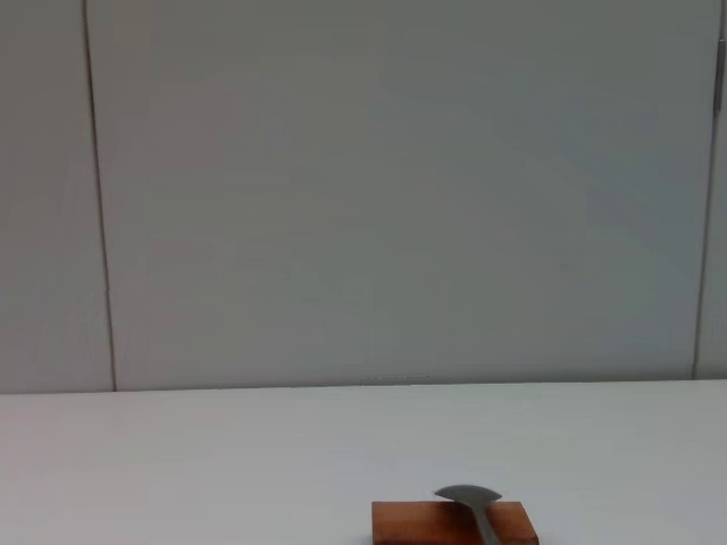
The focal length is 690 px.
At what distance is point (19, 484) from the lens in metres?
0.34

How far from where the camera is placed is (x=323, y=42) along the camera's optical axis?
0.43 meters

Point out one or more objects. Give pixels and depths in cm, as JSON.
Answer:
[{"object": "grey panelled wall", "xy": [386, 193], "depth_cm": 45.1}, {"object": "reddish block", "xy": [454, 522], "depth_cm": 25.5}]

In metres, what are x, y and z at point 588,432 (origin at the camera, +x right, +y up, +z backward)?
(0.130, -0.088, -0.390)

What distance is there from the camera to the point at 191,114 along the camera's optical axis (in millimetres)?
436

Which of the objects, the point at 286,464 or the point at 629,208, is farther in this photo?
the point at 629,208

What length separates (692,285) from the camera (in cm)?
46.8

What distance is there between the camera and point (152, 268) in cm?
45.7

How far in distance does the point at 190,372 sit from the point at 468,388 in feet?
0.62

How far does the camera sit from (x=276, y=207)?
1.479ft

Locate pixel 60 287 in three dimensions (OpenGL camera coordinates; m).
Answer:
(-0.193, -0.008, -0.457)

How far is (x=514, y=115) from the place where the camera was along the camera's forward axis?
0.44 m

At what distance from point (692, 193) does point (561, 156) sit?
0.09 m

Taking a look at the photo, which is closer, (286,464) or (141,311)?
(286,464)

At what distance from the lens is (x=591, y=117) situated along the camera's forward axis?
1.456 feet

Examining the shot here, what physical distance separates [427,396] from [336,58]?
22.3 cm

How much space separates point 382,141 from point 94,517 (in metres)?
0.27
